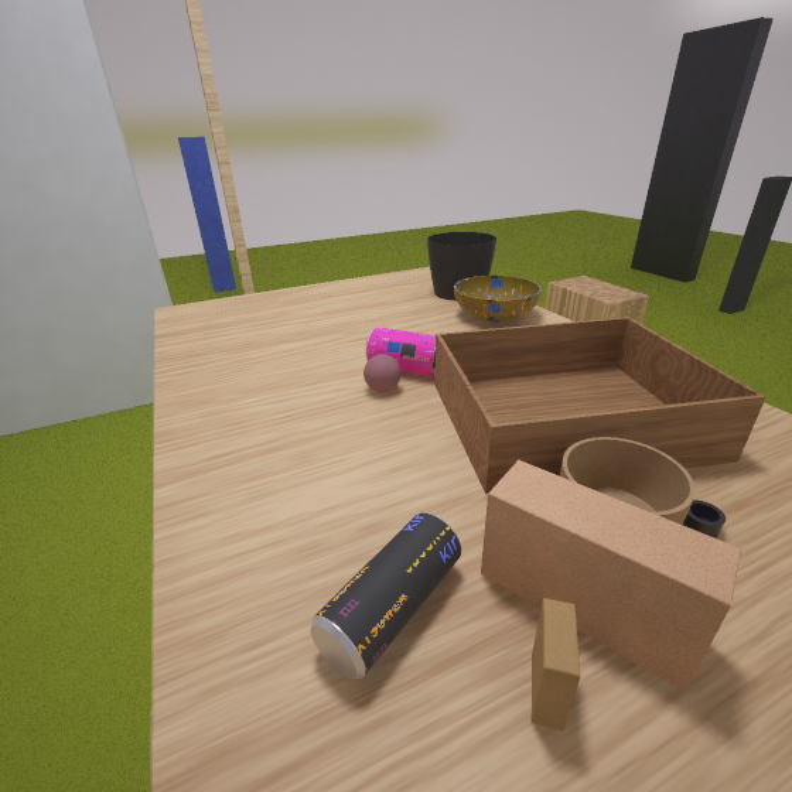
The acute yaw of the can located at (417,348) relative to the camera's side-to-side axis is 24 degrees.
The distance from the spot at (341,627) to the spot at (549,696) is 5 in.
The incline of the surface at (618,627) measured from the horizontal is 90 degrees.
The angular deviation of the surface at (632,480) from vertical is 9 degrees.
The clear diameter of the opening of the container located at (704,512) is 1 in.
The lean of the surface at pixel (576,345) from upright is 0 degrees.
